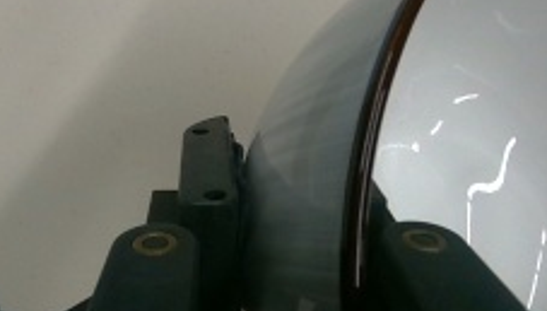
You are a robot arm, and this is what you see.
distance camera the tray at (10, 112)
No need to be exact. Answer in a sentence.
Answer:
It's about 139 mm away.
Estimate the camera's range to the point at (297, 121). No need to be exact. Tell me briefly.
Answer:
Looks like 86 mm.
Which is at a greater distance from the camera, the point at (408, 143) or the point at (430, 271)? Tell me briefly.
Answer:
The point at (408, 143), I'd say.
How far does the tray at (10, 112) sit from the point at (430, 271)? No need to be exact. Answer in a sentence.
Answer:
They're about 120 mm apart.
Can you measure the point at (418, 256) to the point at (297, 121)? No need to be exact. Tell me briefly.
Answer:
About 28 mm, straight-line.
